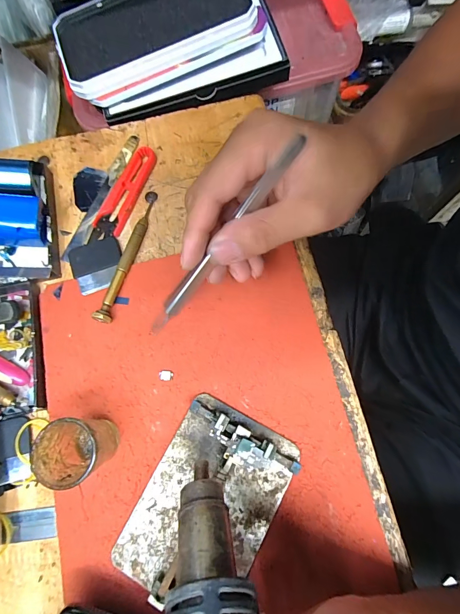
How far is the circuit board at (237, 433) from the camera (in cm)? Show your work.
Opposite edges: (190, 408), (299, 470)
Physical size parallel to the image plane: about 8.2 cm
Size in the image = sqrt((299 - 190)^2 + (470 - 408)^2) = 125 px
Focal length: about 330 px
Distance = focal length * physical size / size in the image = 330 * 8.2 / 125 = 21.6 cm
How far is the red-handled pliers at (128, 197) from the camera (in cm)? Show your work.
Opposite edges: (154, 152), (113, 234)
Physical size parallel to the image plane: about 7.7 cm
Size in the image = sqrt((154 - 113)^2 + (234 - 152)^2) = 92 px
Distance = focal length * physical size / size in the image = 330 * 7.7 / 92 = 27.6 cm
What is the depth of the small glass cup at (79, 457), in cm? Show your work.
Opposite edges: (30, 454), (114, 454)
Physical size parallel to the image plane: about 5.3 cm
Size in the image = 114 - 30 = 84 px
Distance = focal length * physical size / size in the image = 330 * 5.3 / 84 = 20.8 cm
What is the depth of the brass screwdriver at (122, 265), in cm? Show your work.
Opposite edges: (157, 194), (100, 321)
Physical size parallel to the image plane: about 11.0 cm
Size in the image = sqrt((157 - 100)^2 + (321 - 194)^2) = 139 px
Distance = focal length * physical size / size in the image = 330 * 11.0 / 139 = 26.1 cm
